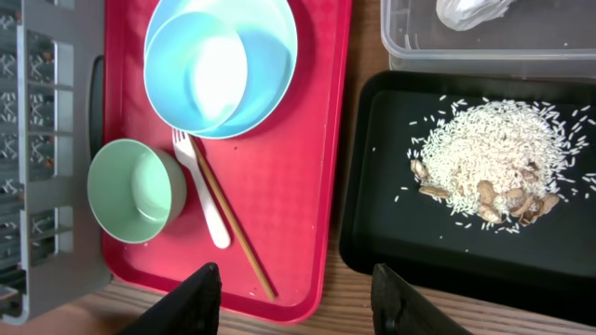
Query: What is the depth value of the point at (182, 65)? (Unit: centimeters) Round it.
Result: ~34 centimeters
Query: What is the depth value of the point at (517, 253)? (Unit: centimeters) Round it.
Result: ~28 centimeters
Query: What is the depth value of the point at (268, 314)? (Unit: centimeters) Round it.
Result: ~34 centimeters
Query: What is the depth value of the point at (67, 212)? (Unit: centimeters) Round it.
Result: ~36 centimeters
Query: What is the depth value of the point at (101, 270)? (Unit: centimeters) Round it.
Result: ~41 centimeters
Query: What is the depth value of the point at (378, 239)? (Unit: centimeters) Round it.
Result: ~31 centimeters
